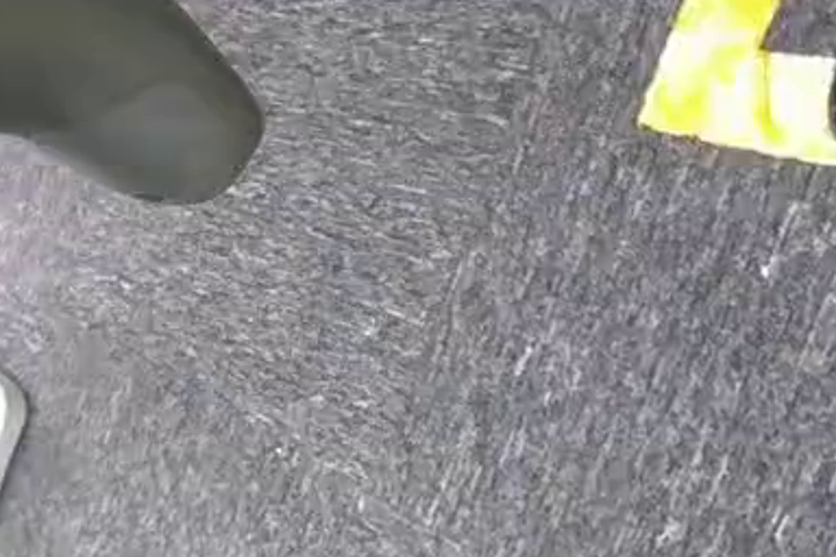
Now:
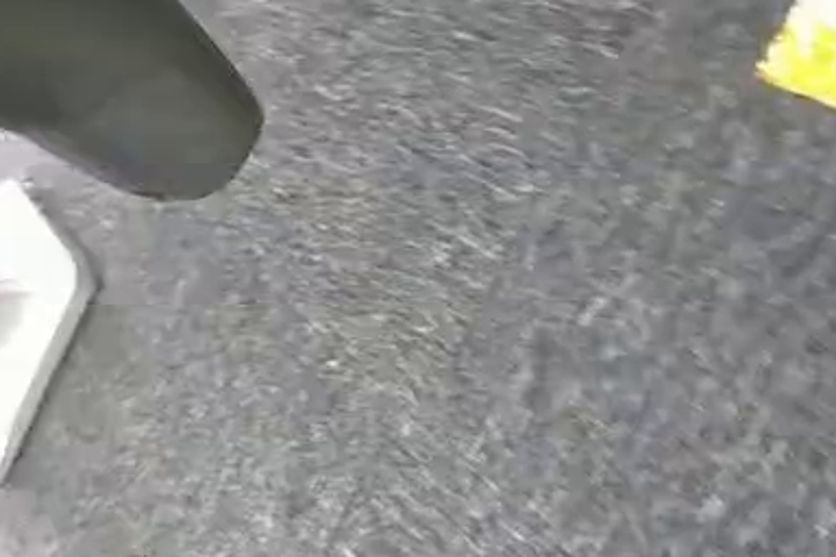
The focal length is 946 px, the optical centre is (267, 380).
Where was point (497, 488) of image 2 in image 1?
[460, 547]
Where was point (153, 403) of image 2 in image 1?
[101, 519]
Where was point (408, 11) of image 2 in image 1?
[304, 108]
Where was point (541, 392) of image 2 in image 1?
[487, 447]
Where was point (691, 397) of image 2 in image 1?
[632, 428]
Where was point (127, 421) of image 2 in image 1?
[76, 541]
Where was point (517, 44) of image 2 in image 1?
[412, 124]
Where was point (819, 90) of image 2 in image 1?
[695, 129]
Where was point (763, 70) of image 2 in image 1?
[642, 118]
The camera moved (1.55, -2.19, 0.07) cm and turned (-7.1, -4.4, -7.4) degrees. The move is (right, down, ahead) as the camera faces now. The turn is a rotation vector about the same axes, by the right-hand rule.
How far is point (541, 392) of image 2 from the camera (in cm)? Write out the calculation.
In image 1: (487, 447)
Lens distortion: small
Without the rotation = (487, 447) rotated by (7.1, 4.4, 7.4) degrees = (561, 363)
Disparity in y = 363 - 392 = -29 px
Pixels from centre = 363 - 380 = -17 px
Depth = (focal length × move down - pixels from centre × move ahead) / disparity = (946 × (-2.19) - (-17) × 0.07) / (-29) = (-2071.74 - (-1.19)) / (-29) = -2070.55 / (-29) = 71.4 cm
